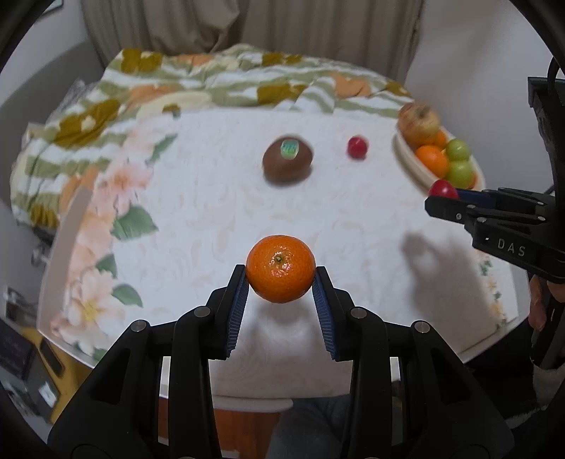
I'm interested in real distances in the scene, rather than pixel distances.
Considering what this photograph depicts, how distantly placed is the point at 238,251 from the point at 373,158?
234 millimetres

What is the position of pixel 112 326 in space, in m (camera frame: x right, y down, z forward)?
(-0.169, 0.111, 0.147)

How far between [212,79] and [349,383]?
0.996 meters

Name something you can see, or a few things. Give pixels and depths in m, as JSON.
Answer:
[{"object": "small orange mandarin", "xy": [281, 269], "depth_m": 0.099}]

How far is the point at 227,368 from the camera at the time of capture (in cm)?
14.5

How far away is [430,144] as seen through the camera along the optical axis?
262 mm

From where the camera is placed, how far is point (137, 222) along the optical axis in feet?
0.695

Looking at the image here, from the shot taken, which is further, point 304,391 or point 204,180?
point 204,180

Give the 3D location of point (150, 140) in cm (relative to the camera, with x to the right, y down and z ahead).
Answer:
(-20.9, -12.1, 28.8)

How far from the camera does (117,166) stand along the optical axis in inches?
10.01

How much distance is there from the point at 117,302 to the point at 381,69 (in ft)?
5.671

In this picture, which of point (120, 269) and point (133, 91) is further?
point (133, 91)

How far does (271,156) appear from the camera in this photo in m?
0.234

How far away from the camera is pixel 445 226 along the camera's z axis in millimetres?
240

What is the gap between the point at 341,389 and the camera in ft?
0.448

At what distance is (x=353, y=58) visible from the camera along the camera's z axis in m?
1.123

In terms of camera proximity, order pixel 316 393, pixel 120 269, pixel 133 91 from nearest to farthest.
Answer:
pixel 316 393 < pixel 120 269 < pixel 133 91

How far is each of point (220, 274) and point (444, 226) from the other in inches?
11.45
